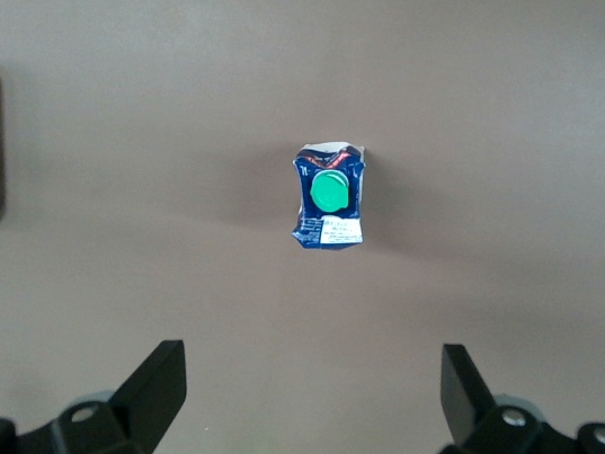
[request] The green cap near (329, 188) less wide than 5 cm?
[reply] yep
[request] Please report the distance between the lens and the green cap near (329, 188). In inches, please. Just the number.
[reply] 14.0
